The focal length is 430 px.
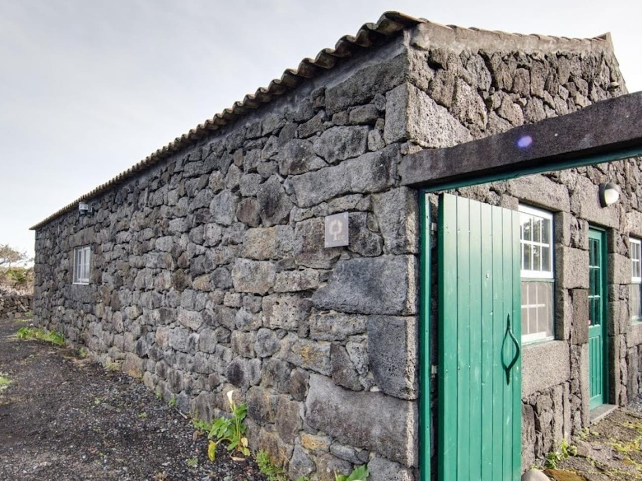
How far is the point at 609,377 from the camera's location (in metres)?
6.21

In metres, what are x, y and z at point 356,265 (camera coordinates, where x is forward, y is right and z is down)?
(3.00, 0.23, 0.18)

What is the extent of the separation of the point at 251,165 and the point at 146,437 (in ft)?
9.93

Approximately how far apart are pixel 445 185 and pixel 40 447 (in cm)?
432

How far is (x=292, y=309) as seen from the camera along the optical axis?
11.3 feet

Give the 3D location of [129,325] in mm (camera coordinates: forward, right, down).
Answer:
(6215, -3004, 1328)

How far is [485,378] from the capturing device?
10.6 ft

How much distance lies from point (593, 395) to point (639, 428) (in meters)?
0.58

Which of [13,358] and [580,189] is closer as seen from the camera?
[580,189]

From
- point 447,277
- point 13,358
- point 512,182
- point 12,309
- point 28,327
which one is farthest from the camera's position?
point 12,309

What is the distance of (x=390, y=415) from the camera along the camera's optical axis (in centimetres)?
273

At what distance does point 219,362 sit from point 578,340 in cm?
390

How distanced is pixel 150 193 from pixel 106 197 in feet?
6.66

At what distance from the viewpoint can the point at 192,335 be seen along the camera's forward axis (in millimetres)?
4731

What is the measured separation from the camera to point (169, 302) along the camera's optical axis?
521cm

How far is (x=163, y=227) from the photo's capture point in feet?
17.9

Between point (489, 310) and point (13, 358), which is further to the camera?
point (13, 358)

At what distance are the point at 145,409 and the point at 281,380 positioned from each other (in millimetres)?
2452

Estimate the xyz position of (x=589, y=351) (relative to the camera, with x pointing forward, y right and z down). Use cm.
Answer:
(572, 329, 141)

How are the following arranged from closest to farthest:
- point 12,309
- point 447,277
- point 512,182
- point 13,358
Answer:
point 447,277
point 512,182
point 13,358
point 12,309

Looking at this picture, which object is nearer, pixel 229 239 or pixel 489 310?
pixel 489 310

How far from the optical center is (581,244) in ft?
17.0

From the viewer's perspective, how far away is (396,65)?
295 centimetres
